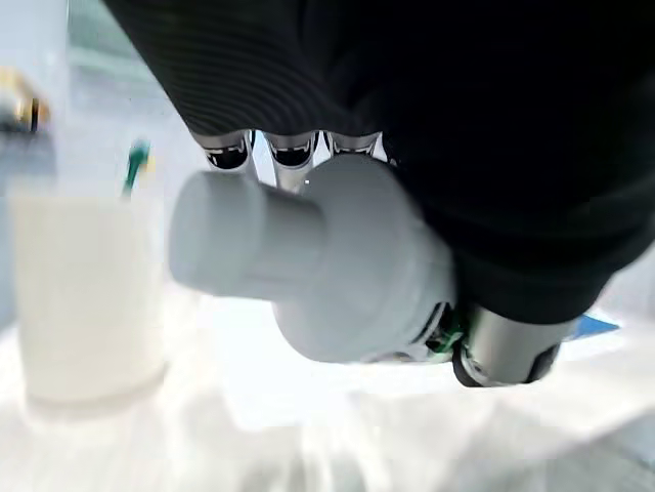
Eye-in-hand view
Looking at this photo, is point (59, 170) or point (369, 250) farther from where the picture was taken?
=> Point (59, 170) is deeper.
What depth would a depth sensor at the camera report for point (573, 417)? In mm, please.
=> 234 millimetres.
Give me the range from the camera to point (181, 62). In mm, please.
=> It's about 63 millimetres away.
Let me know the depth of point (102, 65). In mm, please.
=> About 447 millimetres.
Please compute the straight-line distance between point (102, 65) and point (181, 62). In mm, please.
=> Best guess: 537 millimetres.
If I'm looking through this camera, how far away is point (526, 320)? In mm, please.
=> I'd say 78 millimetres.
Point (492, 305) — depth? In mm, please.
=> Close to 81 millimetres.
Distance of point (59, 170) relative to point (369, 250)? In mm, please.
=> I'd say 546 millimetres.
